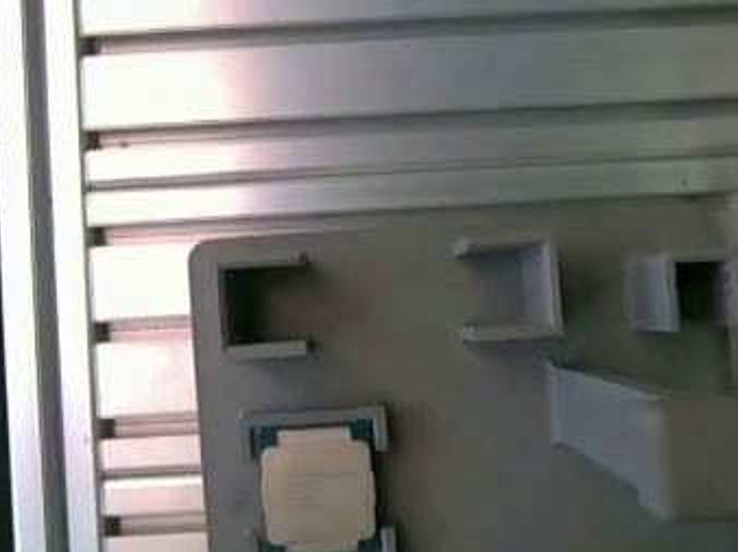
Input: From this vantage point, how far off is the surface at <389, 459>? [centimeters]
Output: 35.1
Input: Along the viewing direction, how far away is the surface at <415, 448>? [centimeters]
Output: 35.1
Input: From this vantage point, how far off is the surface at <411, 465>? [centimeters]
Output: 35.1
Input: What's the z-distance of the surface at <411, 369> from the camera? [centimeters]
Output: 35.2
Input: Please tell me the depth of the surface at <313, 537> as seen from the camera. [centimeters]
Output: 33.4
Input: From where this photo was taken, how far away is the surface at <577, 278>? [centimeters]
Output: 35.7
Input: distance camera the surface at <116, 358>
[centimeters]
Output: 35.6
